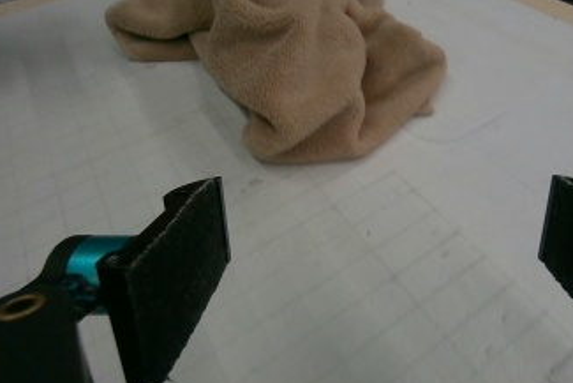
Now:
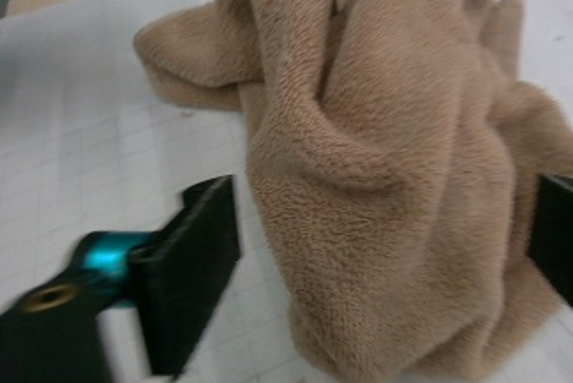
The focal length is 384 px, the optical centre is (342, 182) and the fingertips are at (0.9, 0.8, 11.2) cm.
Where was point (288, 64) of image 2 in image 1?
out of view
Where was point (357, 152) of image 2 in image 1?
[269, 12]
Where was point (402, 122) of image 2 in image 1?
[291, 4]
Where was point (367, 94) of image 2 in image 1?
out of view
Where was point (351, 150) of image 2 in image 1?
[266, 11]
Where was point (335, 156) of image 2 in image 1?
[258, 14]
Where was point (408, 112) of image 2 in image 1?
out of view
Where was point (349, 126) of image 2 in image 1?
[263, 10]
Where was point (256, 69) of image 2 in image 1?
[203, 20]
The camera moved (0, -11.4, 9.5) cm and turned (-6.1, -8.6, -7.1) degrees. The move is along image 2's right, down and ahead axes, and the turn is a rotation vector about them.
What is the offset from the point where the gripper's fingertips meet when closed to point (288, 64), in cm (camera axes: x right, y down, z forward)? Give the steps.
Same point in image 1: out of view, so can't triangulate
Depth ~ 13.0 cm
Right of the camera = (x - centre x) * depth / focal length = (288 - 342) * 13.0 / 384 = -1.8 cm
Down from the camera = (y - centre y) * depth / focal length = (64 - 182) * 13.0 / 384 = -4.0 cm
Offset = (right, down, depth) - fingertips = (-1.8, -4.0, 13.0) - (0.9, 0.8, 11.2) = (-2.7, -4.8, 1.8) cm
Between the fingers? no
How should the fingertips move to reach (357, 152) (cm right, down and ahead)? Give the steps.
Same point in image 1: (269, 12)
Lens distortion: small
Corrected for the turn = (269, 12) rotated by (6.1, 8.6, 7.1) degrees = (350, -41)
Parallax in y = -41 - 152 = -193 px
Pixels from centre = -41 - 182 = -223 px
Depth = (focal length * move down - pixels from centre * move ahead) / parallax = (384 * (-11.4) - (-223) * 9.5) / (-193) = (-4377.6 - (-2118.5)) / (-193) = -2259.1 / (-193) = 11.7 cm
Right of the camera = (x - centre x) * depth / focal length = (357 - 342) * 11.7 / 384 = 0.5 cm
Down from the camera = (y - centre y) * depth / focal length = (152 - 182) * 11.7 / 384 = -0.9 cm
Offset = (right, down, depth) - fingertips = (0.5, -0.9, 11.7) - (0.9, 0.8, 11.2) = (-0.4, -1.7, 0.5) cm
Between the fingers? maybe
